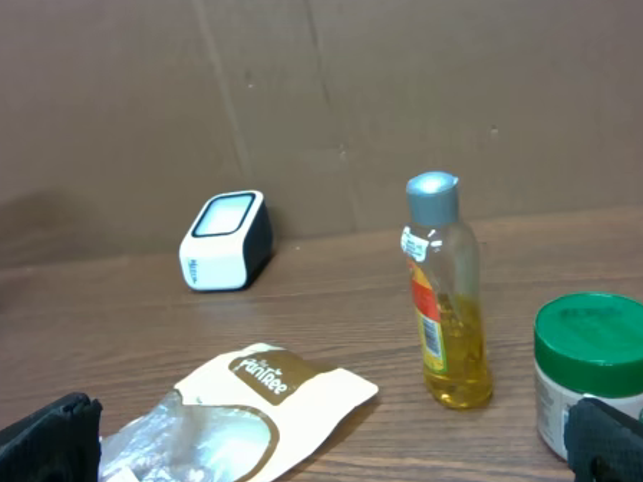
How far past the fingertips, in the pointing direction, is the green cap at x=599, y=330? Don't use digits. Answer: six inches
fingertips to the bottle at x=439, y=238 under 3 inches? Answer: nope
Is the green cap at x=599, y=330 on the left or right of the gripper as seen in the photo? Answer: right
